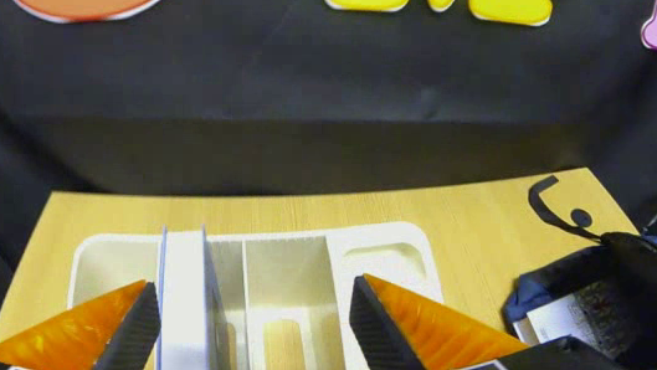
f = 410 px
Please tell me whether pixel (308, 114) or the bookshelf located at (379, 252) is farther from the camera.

Pixel (308, 114)

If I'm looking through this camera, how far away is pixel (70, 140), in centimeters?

50.9 centimeters

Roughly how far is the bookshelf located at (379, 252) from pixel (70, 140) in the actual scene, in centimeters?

48.8 centimeters

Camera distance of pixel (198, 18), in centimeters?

40.5 centimeters

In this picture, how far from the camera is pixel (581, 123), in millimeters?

619 millimeters

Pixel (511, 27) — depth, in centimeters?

47.4 centimeters

